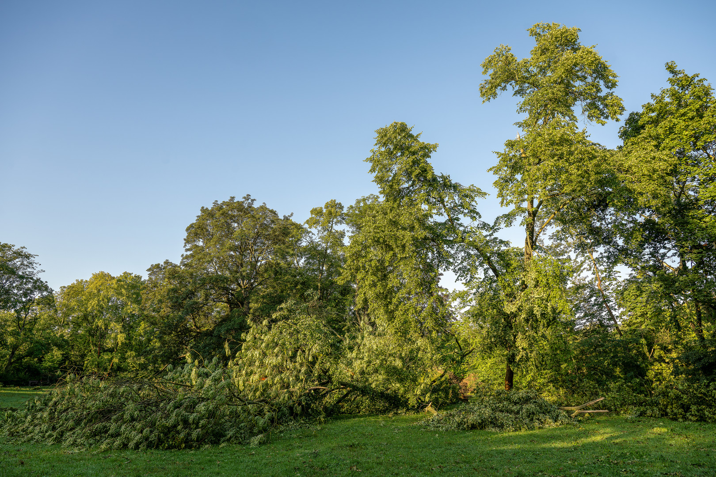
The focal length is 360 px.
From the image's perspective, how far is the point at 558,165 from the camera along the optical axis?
15.1 meters

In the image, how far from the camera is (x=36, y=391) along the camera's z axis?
25.5 metres

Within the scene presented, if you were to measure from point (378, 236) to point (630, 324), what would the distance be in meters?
12.8

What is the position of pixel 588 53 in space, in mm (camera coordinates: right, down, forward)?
(10589, -8501, 16375)

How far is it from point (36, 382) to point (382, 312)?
1325 inches

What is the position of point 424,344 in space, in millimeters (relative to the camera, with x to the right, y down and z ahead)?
(2946, 4657, 15711)

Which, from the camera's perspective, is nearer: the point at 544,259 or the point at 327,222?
the point at 544,259

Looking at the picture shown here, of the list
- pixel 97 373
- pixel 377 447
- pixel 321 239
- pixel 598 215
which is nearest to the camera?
pixel 377 447

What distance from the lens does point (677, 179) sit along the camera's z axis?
17.3 meters

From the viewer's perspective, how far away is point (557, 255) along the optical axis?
57.6 feet

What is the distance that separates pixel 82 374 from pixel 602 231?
83.4ft

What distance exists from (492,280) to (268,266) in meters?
20.4

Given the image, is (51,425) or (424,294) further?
(424,294)

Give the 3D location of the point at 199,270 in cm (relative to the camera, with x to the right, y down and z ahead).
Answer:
(-1350, 270, 3052)

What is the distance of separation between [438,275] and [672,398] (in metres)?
9.60

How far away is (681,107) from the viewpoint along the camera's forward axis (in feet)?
58.1

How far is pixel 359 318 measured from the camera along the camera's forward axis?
31.1 meters

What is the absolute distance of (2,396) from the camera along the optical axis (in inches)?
855

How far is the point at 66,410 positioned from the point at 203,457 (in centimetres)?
572

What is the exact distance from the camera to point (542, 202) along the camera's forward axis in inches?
661

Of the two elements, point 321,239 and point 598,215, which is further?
point 321,239

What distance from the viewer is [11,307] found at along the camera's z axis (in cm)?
2708

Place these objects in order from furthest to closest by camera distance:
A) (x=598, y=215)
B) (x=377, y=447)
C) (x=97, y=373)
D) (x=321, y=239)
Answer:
(x=321, y=239)
(x=598, y=215)
(x=97, y=373)
(x=377, y=447)
